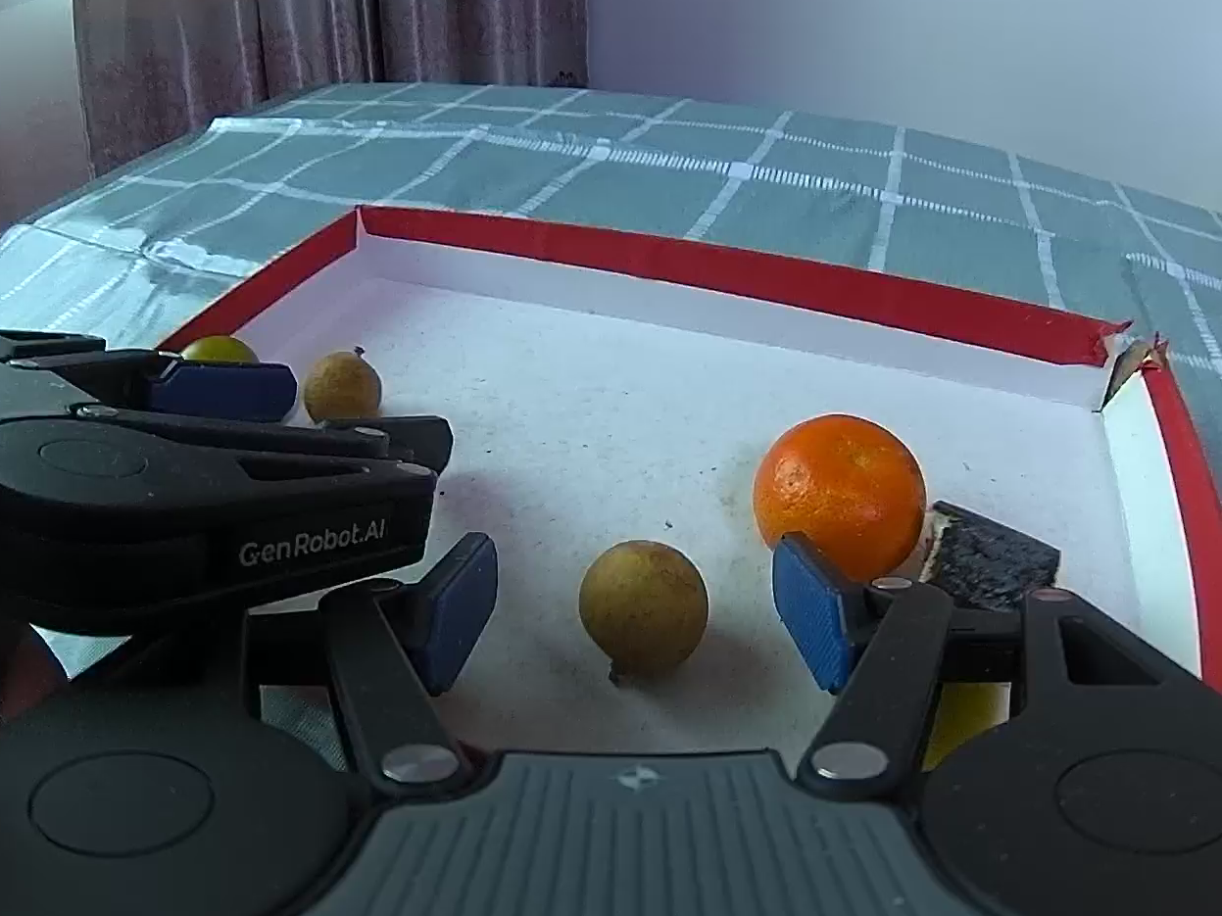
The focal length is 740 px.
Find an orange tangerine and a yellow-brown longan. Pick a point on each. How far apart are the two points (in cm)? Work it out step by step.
Orange tangerine: pixel (841, 495), depth ≈ 17.0 cm
Yellow-brown longan: pixel (642, 607), depth ≈ 15.1 cm
Gap in the image plane ≈ 5.2 cm
Depth gap = 17.0 − 15.1 = 1.9 cm
Total distance = √(gap in the image plane² + depth gap²) = √(5.2² + 1.9²) = 5.5 cm
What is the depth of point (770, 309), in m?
0.262
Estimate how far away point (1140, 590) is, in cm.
16.8
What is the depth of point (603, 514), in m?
0.201
